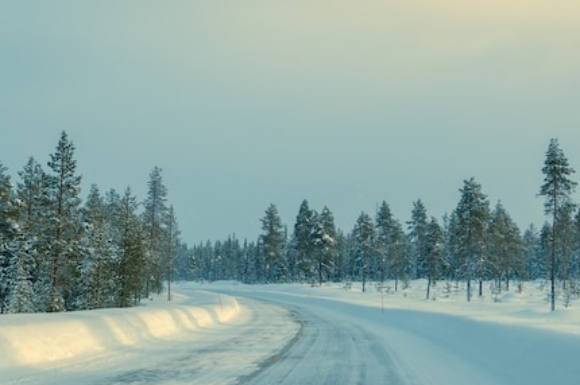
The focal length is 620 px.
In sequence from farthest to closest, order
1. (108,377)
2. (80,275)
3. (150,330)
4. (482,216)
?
(482,216), (80,275), (150,330), (108,377)

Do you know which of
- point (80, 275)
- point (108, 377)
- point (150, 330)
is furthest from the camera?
point (80, 275)

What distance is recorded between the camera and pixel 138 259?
207 feet

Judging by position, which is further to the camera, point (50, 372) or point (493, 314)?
point (493, 314)

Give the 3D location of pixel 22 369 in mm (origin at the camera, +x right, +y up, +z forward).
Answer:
(-5536, -3666, 12676)

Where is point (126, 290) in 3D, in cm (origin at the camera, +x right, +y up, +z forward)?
(-1665, -992, 6249)

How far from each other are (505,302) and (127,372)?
46.9 metres

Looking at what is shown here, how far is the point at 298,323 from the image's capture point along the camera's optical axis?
1185 inches

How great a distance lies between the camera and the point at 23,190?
61438mm

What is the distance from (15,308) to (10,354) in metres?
33.0

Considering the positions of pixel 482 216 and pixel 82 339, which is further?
pixel 482 216

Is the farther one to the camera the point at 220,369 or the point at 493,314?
the point at 493,314

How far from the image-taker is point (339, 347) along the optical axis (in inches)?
760

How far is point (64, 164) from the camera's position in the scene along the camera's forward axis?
43.9m

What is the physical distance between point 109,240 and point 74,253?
21.1 meters

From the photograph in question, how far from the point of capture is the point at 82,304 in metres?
58.9

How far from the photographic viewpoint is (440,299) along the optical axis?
6091 centimetres

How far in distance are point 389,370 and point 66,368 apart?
23.3ft

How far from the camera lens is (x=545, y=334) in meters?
15.0

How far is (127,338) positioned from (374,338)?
9.05 meters

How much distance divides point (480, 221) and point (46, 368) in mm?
60277

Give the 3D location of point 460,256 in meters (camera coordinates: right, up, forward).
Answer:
(21.47, -8.05, 79.53)

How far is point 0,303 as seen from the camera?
4871 centimetres
